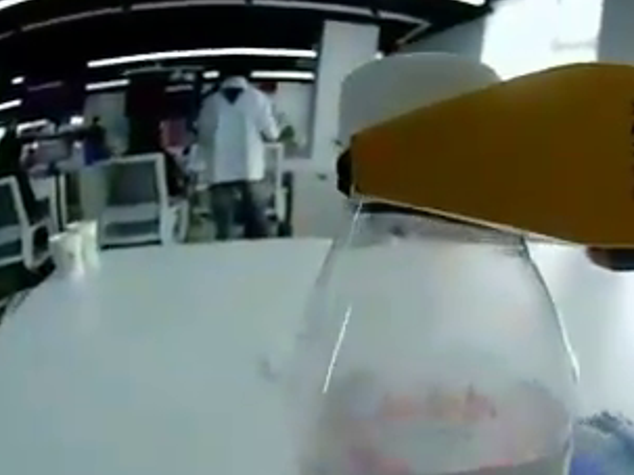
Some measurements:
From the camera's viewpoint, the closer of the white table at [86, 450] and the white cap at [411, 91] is the white cap.
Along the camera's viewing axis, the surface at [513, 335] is six centimetres out.
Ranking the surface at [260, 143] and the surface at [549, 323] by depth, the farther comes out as the surface at [260, 143].
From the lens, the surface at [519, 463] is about six centimetres away.
